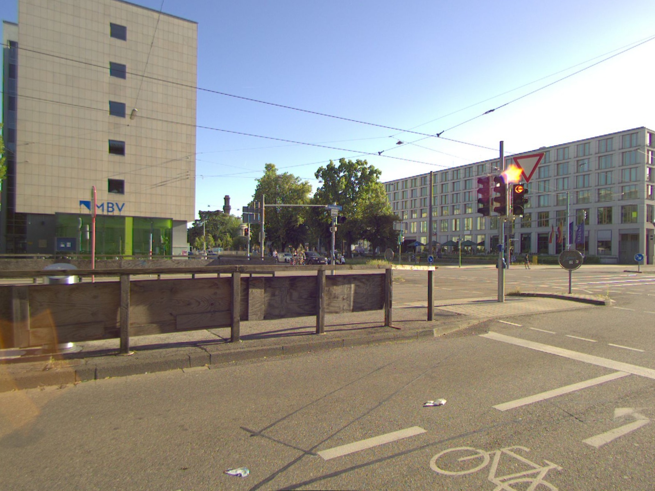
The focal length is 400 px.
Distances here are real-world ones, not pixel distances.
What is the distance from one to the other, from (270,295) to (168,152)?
117ft

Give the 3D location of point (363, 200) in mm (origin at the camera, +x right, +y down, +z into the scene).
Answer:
(5326, -6285, 59269)

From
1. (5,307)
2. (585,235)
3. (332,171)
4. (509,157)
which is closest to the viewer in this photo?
(5,307)

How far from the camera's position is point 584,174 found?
78.9 meters

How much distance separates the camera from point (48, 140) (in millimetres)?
32696

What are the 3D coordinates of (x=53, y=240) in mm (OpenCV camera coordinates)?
(-19964, -350, 28906)

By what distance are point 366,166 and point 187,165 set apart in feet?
122

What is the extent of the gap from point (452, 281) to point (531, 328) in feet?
36.6

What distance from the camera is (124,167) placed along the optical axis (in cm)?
3569

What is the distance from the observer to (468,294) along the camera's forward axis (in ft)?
42.8

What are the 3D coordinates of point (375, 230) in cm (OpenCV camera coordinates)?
(718, -211, 6086)

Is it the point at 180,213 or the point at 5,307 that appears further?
the point at 180,213

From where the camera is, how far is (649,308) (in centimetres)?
1049

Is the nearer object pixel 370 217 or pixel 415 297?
pixel 415 297

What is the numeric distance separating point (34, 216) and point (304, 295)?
35.3m

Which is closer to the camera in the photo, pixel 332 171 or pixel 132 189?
pixel 132 189

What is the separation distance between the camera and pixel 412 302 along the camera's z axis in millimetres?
10792

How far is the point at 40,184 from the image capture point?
32.4 m

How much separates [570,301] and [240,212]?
27.5 meters

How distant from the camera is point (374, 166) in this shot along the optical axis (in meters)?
68.0

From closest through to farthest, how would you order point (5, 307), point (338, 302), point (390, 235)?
point (5, 307), point (338, 302), point (390, 235)

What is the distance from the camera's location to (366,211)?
192 ft

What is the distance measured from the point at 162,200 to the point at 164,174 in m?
2.38
